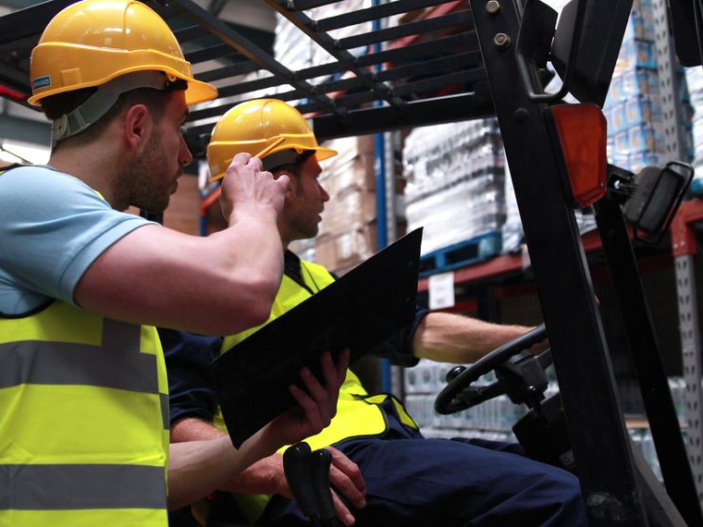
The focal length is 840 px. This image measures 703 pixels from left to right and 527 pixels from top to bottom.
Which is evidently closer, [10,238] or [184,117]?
[10,238]

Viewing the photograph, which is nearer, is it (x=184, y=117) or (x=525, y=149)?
(x=525, y=149)

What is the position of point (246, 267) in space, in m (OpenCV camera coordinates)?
(-0.16, 0.01, 1.31)

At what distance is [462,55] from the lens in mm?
1908

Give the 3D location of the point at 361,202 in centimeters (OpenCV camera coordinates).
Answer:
(6, -40, 563)

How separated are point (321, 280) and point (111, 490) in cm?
129

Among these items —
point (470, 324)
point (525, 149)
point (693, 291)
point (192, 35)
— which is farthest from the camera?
point (693, 291)

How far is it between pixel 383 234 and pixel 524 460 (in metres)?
3.80

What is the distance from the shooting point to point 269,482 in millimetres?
1784

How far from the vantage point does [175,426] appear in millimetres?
1997

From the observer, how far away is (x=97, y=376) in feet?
4.49

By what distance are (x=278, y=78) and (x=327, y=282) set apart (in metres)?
0.75

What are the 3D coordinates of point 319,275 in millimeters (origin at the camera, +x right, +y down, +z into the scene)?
(-97, 35, 2562)

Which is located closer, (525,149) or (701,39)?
(525,149)

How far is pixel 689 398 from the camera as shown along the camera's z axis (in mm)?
3641

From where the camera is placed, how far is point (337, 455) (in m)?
1.78

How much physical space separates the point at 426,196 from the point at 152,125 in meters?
3.67

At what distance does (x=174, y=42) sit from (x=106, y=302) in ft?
1.94

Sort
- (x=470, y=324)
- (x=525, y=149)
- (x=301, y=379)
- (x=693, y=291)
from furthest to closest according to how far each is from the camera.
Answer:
(x=693, y=291), (x=470, y=324), (x=301, y=379), (x=525, y=149)

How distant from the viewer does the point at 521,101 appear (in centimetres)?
128

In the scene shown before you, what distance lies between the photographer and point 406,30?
6.03 ft

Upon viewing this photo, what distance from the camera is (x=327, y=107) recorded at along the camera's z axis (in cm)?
221

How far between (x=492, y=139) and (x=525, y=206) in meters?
3.41
